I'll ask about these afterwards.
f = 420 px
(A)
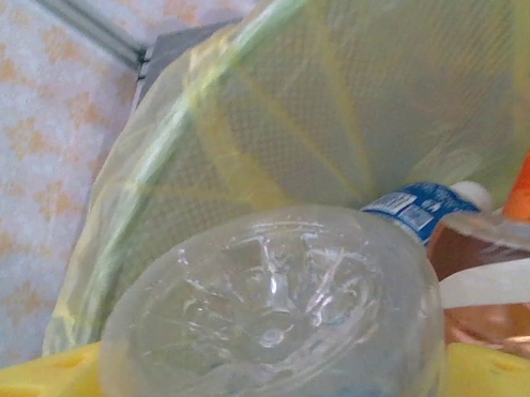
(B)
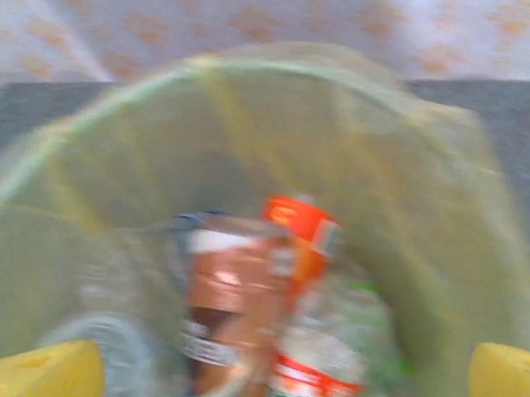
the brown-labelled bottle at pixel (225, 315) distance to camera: 223 mm
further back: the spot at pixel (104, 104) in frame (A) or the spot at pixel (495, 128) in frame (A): the spot at pixel (104, 104) in frame (A)
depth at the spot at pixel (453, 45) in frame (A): 143 mm
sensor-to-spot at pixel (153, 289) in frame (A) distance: 94 mm
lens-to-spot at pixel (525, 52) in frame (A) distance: 144 mm
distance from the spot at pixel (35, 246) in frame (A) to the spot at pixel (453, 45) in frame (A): 602 mm
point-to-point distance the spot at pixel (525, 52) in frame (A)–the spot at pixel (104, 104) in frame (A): 632 mm
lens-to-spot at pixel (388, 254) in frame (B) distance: 269 mm
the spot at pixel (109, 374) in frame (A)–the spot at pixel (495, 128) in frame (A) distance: 185 mm
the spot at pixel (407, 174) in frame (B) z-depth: 200 mm
